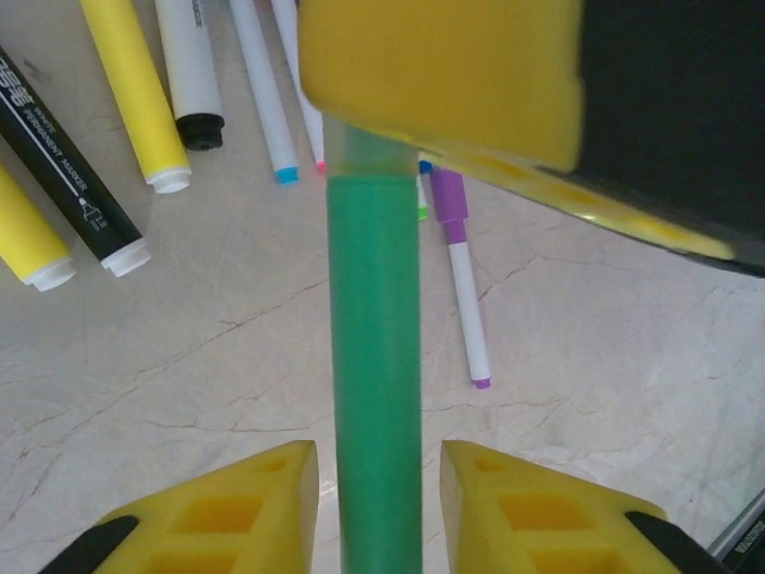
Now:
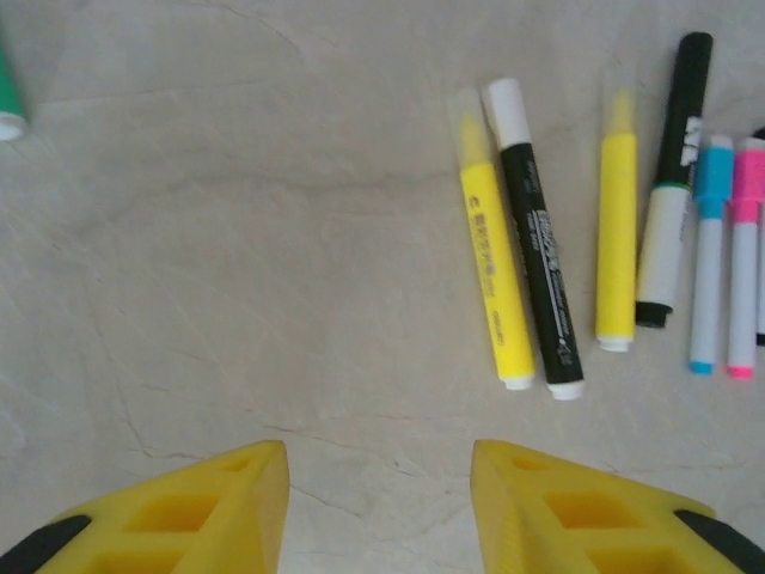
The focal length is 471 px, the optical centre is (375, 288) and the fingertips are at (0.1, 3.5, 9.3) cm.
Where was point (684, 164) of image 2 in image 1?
out of view
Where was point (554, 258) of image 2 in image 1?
[18, 89]
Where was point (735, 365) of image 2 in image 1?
[320, 160]
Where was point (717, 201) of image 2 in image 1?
out of view
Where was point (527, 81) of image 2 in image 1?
out of view
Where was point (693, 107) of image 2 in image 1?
out of view
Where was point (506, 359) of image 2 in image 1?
[13, 254]
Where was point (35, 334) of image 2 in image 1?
out of view
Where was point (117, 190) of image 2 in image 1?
out of view
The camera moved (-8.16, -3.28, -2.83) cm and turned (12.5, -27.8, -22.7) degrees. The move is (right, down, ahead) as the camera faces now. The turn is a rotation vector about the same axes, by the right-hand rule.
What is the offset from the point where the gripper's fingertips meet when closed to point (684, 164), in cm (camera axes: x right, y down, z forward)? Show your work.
Match in image 1: out of view, so can't triangulate
Depth ≈ 21.2 cm
Right of the camera ≈ 14.1 cm
Down from the camera ≈ -5.7 cm
From the fingertips = (right, down, depth) − fingertips = (14.1, -5.7, 21.2) − (0.1, 3.5, 9.3) = (14.0, -9.2, 11.9) cm
Would the fingertips close on that exact spot? no
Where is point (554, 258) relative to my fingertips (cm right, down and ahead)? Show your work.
Match in image 1: (18, 89)
Lens distortion: small
Without the rotation = (18, 89) rotated by (-12.5, 27.8, 22.7) degrees = (364, 168)
Shift in x = 364 − 554 = -190 px
Pixels from centre = 364 − 375 = -11 px
Depth = (focal length × move right − pixels from centre × move ahead) ÷ shift = (471 × (-8.16) − (-11) × (-2.83)) ÷ (-190) = (-3843.36 − 31.13) ÷ (-190) = -3874.49 ÷ (-190) = 20.4 cm
Right of the camera = (x − centre x) × depth ÷ focal length = (554 − 375) × 20.4 ÷ 471 = 7.8 cm
Down from the camera = (y − centre y) × depth ÷ focal length = (258 − 288) × 20.4 ÷ 471 = -1.3 cm
From the fingertips = (right, down, depth) − fingertips = (7.8, -1.3, 20.4) − (0.1, 3.5, 9.3) = (7.7, -4.8, 11.1) cm
Would the fingertips close on that exact spot? no
